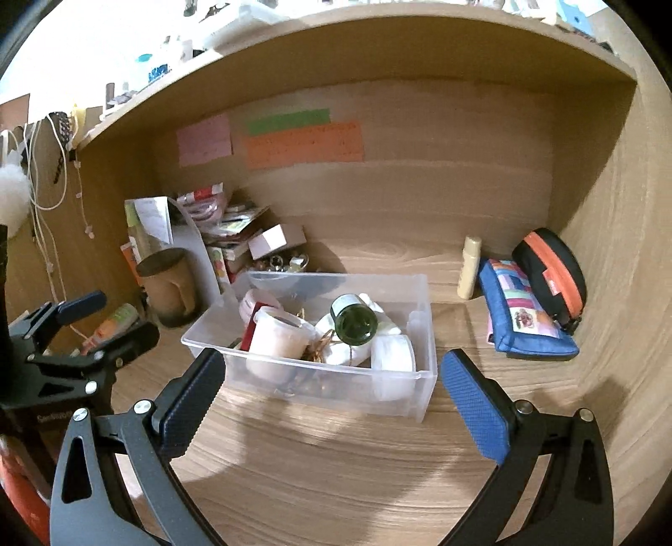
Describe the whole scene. A clear plastic bin holding white rolls and a green bottle-like item sits on a curved wood-grain shelf, with a brown mug and a pile of small items to its left and a blue pouch and a black and orange case to its right. Paper notes in pink, green and orange are stuck to the back wall, and more items sit on the shelf above. Open black gripper jaws reach in from the bottom, and another black mechanical arm is visible at the left.
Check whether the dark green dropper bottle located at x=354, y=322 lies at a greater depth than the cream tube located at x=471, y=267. Nope.
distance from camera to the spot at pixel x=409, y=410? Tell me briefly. Roughly 21.5cm.
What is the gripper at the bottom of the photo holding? Nothing, its jaws are open
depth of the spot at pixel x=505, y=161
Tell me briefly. It's about 30.0cm away.
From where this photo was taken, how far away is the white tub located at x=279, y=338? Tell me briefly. That's 24.4cm.
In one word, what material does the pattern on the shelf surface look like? Wood
